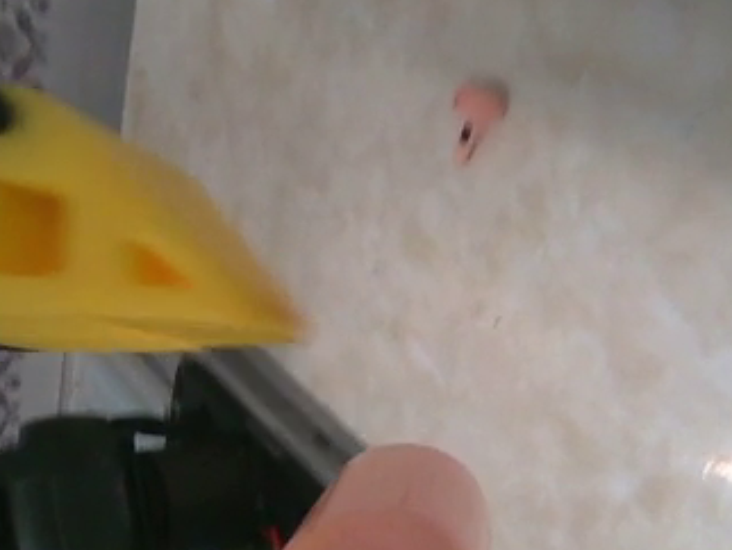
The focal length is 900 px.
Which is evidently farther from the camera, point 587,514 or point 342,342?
point 342,342

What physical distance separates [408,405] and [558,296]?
0.318 ft

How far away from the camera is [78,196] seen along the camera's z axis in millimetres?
96

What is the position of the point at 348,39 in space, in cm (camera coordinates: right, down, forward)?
(-0.8, -10.5, 41.7)

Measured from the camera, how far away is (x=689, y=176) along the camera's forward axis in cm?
27.6

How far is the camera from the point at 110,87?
0.688 meters

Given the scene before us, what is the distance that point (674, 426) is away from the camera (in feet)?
0.914

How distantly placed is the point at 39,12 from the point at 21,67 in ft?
0.130

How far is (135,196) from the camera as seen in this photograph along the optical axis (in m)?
0.097

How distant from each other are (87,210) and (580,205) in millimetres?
238

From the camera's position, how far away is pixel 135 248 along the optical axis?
0.316 feet

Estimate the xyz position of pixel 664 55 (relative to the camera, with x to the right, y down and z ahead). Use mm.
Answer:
(92, -67, 284)

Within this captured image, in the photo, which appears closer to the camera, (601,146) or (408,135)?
(601,146)

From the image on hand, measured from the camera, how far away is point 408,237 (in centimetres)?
38.5

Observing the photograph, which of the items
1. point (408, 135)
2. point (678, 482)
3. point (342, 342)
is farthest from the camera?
point (342, 342)

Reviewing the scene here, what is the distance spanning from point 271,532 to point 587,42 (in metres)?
0.284

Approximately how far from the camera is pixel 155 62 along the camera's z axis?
1.923 ft

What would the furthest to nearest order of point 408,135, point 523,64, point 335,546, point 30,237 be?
point 408,135
point 523,64
point 30,237
point 335,546

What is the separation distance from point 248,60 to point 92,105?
242 mm

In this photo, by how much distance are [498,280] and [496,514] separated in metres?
0.091

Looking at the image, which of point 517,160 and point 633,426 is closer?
point 633,426

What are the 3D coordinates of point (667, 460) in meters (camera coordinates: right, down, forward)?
(0.096, 0.059, 0.281)

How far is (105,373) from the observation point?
67.2 centimetres
